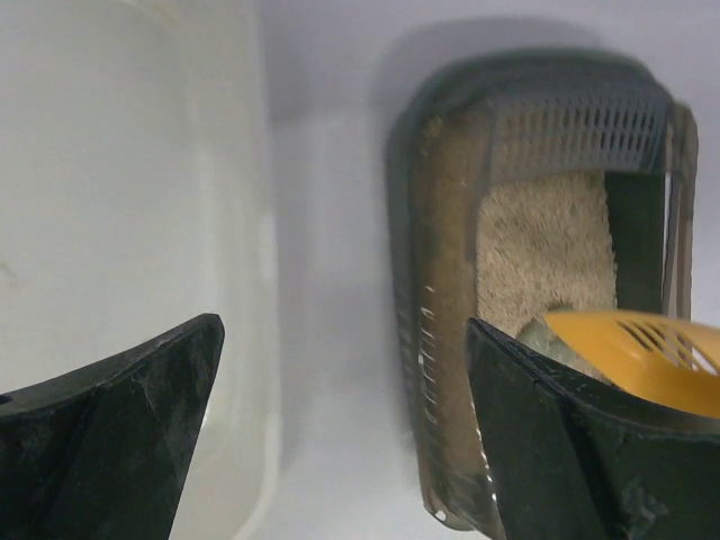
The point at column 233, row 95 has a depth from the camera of 28 cm.
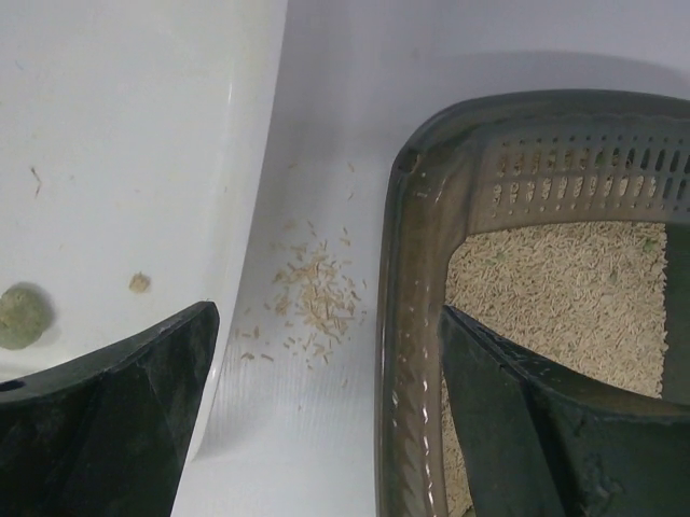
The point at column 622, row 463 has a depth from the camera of 6 cm.
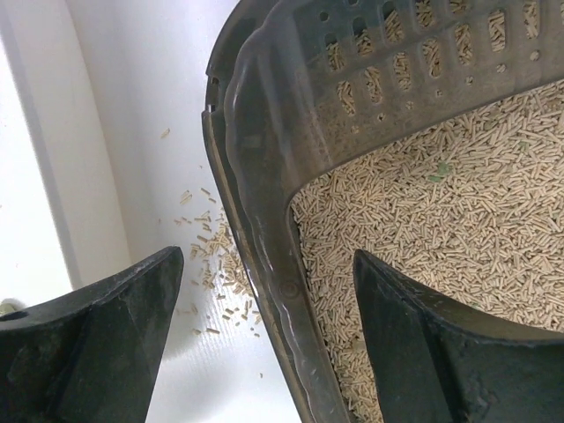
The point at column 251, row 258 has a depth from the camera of 15 cm.
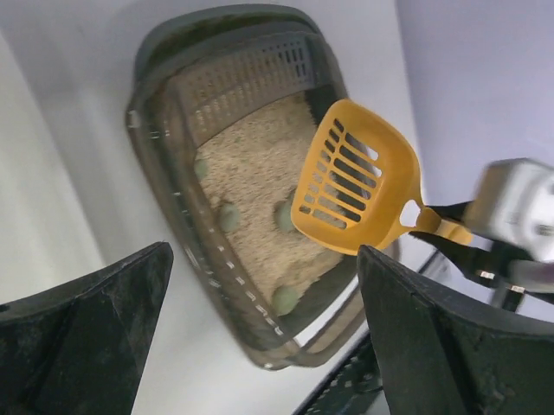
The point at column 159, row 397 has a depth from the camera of 35 cm.
